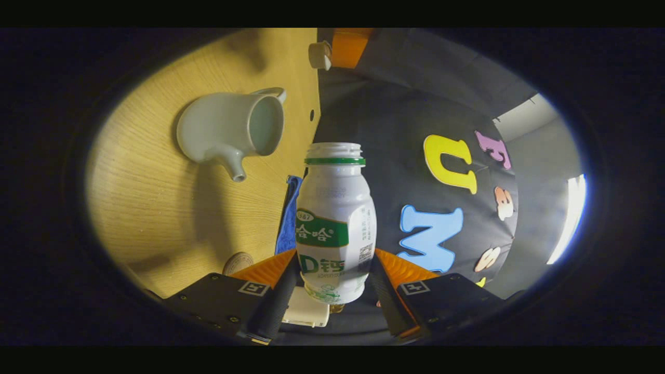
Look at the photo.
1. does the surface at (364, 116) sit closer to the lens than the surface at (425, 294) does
No
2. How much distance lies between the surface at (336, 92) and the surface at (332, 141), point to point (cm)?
Around 30.8 centimetres, point to point.
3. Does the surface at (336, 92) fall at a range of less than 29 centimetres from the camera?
No
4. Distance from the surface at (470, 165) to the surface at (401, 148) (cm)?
Around 45.1 centimetres.
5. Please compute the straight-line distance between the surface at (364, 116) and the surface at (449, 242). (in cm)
That's roughly 78.5 centimetres.
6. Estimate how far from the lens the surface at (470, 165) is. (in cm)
About 68.3 centimetres.
